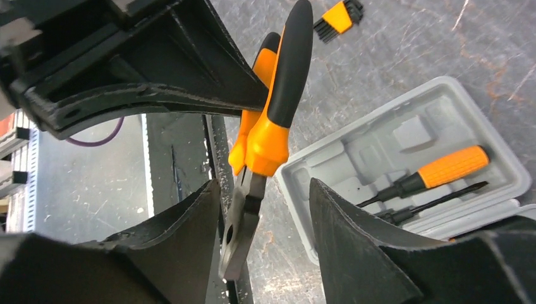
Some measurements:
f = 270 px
Which way would a fan aimed from the screwdriver at pixel (456,164) at the pliers at pixel (259,152) push the air, left or right as seen by the camera? Answer: left
With the picture turned half a revolution, where would the gripper lie relative to the screwdriver at pixel (456,164), right or left? Answer: right
